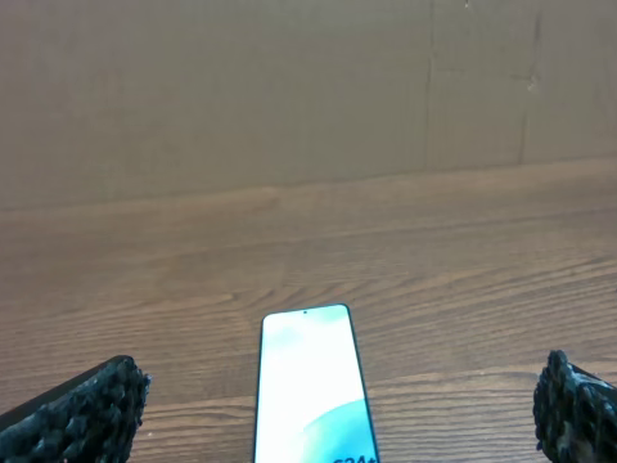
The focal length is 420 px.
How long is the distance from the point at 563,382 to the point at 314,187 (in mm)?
542

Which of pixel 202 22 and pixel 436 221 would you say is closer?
pixel 436 221

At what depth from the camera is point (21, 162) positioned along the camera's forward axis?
629 millimetres

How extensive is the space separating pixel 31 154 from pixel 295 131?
1.230 feet

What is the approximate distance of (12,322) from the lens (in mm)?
418

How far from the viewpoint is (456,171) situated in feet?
1.99

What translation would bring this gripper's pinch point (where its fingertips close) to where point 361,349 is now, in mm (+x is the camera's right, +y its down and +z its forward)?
(35, 59, 234)

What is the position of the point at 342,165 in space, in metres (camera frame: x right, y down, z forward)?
(0.052, -0.098, 0.620)

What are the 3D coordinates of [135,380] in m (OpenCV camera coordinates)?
(-0.039, 0.033, 0.097)

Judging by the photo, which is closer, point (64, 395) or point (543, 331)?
point (64, 395)

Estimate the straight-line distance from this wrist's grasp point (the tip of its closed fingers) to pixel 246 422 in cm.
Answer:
22.0

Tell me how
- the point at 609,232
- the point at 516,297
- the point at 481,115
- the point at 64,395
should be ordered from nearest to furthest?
the point at 64,395, the point at 516,297, the point at 609,232, the point at 481,115

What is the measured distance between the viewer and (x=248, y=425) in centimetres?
28.4

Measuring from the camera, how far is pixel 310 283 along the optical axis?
16.21 inches

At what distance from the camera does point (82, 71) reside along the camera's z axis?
0.57m

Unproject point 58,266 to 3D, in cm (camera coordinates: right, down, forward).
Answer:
(-28.2, 4.0, 49.8)

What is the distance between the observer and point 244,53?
552mm

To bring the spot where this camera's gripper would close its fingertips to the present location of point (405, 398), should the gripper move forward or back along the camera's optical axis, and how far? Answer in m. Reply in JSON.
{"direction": "forward", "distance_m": 0.189}

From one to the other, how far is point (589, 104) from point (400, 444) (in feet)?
1.86

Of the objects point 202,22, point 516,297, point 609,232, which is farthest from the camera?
point 202,22

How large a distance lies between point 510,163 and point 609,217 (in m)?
0.19

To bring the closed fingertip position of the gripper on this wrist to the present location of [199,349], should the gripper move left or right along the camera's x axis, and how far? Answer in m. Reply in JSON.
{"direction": "left", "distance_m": 0.096}

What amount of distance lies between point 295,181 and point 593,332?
0.44 meters

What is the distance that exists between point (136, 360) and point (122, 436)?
11.17 inches

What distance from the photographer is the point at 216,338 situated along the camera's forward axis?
0.36m

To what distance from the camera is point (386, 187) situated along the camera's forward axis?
0.59 metres

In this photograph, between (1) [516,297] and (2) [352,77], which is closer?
(1) [516,297]
